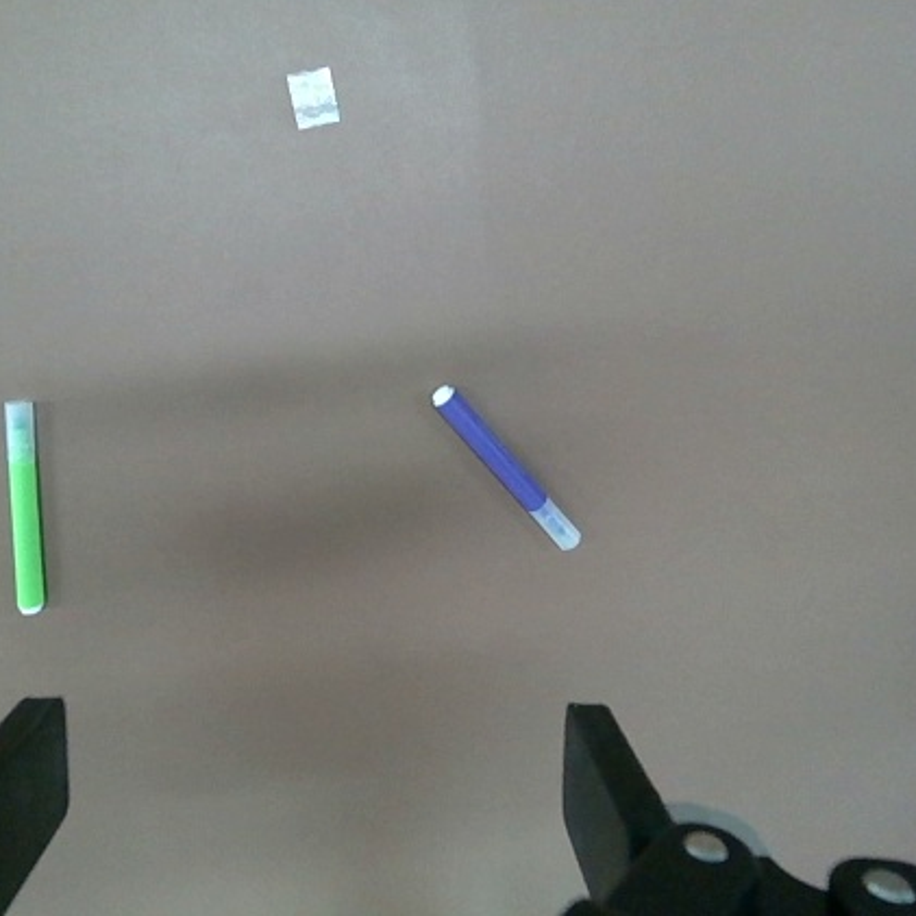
Query: After a horizontal mirror of the image, is the purple pen seen at (449,403) found to the left or right of the green pen seen at (29,573)?
Result: left
Query: Judged from the camera's view, is the sentence 'the purple pen seen at (449,403) is not on the gripper's right' true or false?
Result: false
